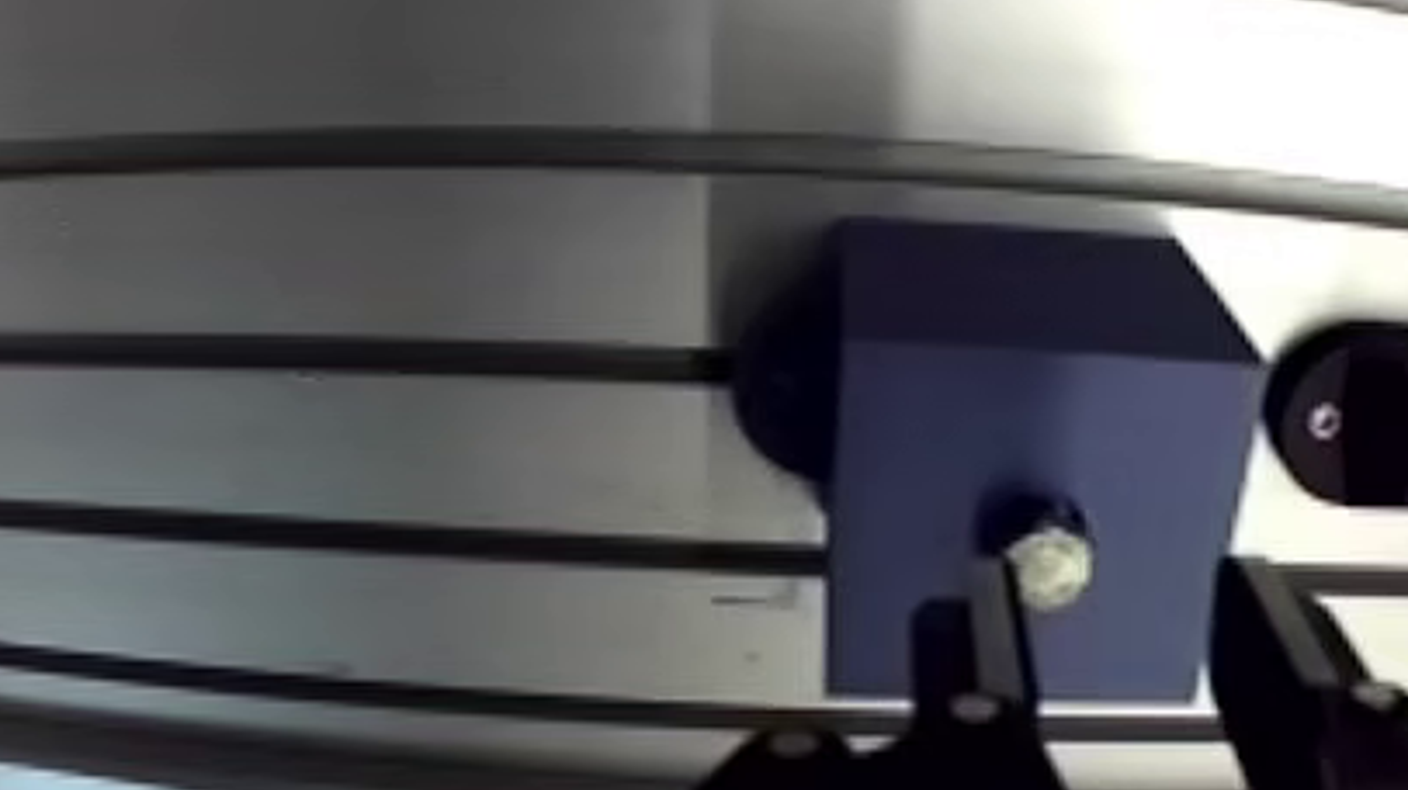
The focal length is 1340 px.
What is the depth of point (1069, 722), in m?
0.355
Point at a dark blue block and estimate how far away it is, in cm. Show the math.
Position in the image: (1049, 362)
Edge pixels: (838, 458), (1244, 468)
Span in pixels = √((1244 - 838)² + (468 - 458)²) = 406 px
Physical span ≈ 7.3 cm
Depth = focal length · physical span / span in pixels = 1340 · 7.3 / 406 = 24.1 cm
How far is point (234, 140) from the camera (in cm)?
27.4
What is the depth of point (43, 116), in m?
0.260
